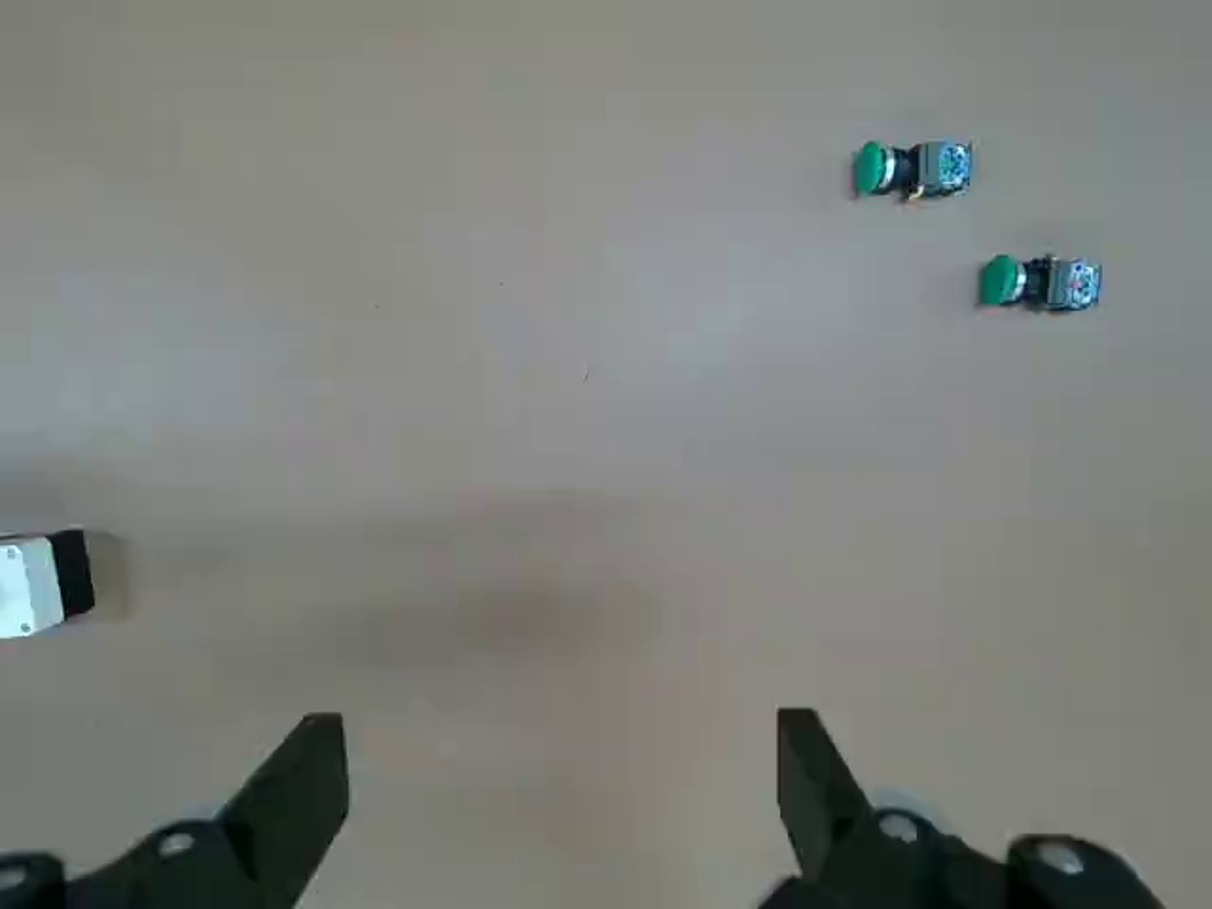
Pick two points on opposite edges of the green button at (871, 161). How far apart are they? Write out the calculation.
Actual size ≈ 3.7 cm
Edges: (871, 142), (871, 194)
Apparent size = 194 − 142 = 52 px
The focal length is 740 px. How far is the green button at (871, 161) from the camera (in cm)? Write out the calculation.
Depth = focal length × actual size ÷ apparent size = 740 × 3.7 ÷ 52 = 52.7 cm
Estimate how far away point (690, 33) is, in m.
0.56
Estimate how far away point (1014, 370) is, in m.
0.58
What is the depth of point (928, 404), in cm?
58.8
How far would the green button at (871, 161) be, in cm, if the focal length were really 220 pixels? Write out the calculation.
Depth = focal length × actual size ÷ apparent size = 220 × 3.7 ÷ 52 = 15.7 cm
